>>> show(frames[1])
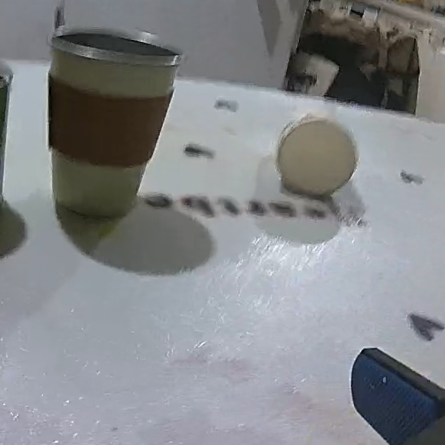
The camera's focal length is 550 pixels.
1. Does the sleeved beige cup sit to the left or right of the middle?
Left.
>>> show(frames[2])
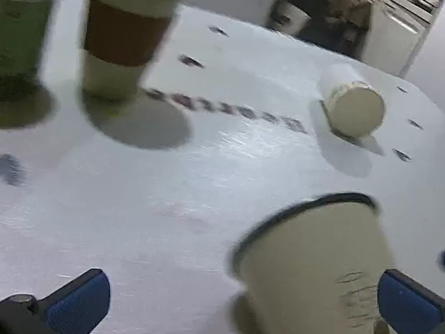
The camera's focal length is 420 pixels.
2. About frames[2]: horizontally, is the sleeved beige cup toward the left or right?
Right.
